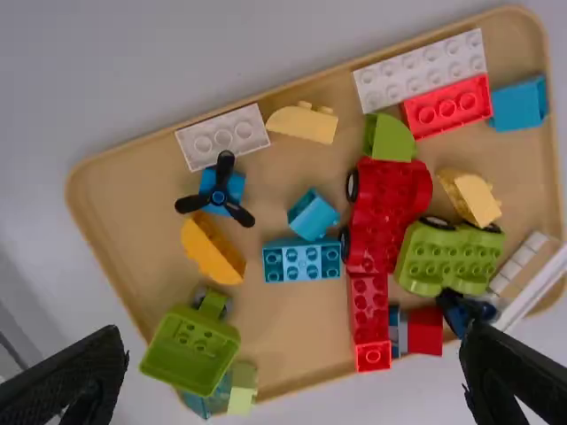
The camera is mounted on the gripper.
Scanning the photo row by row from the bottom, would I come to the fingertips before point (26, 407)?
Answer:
No
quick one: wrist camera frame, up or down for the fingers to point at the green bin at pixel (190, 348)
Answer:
Down
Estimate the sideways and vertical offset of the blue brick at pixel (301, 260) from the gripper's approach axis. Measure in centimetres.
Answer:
0.8 centimeters to the right / 8.5 centimeters down
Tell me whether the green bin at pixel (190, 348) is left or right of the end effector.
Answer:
Left
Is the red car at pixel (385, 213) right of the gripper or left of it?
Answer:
Right
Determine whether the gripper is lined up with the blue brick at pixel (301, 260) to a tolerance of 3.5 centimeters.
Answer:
No
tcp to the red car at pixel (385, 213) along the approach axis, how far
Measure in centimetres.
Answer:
Approx. 17.2 centimeters
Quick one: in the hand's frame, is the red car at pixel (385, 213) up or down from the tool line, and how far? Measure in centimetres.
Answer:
4.4 centimeters down
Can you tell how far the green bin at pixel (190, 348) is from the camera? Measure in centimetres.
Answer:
Approx. 30.1 centimeters
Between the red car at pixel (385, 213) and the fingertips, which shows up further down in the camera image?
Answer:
The fingertips
